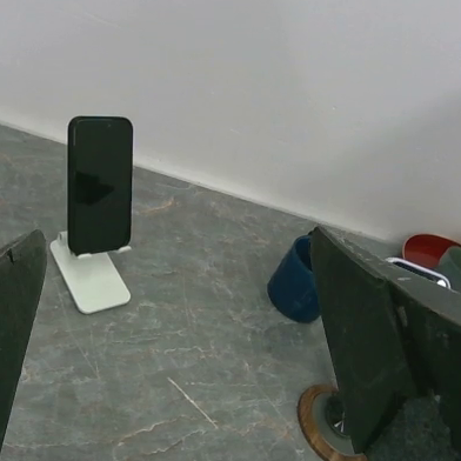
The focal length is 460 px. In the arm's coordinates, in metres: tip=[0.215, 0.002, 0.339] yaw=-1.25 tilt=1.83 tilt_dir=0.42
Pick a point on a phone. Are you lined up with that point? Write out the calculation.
Phone: at (99, 182)
Spot straight below the gripper: below the picture
Offset right in the picture ~ -0.022 m
Offset up in the picture ~ 0.302 m
Picture right, in the arm's axes = (cos(yaw), sin(yaw)) = (cos(-1.25), sin(-1.25)) = (0.315, -0.949)
Picture up, in the arm's axes = (-sin(yaw), cos(yaw)) = (0.949, 0.315)
Move = offset right * picture right + offset up * picture up = -0.022 * (0.315, -0.949) + 0.302 * (0.949, 0.315) = (0.280, 0.116) m
New position = tip + move = (0.215, 0.002) + (0.280, 0.116) = (0.495, 0.118) m
Length of the move = sqrt(0.280**2 + 0.116**2) = 0.303 m
Lined up (within 0.02 m)? 0.303 >= 0.02, so no
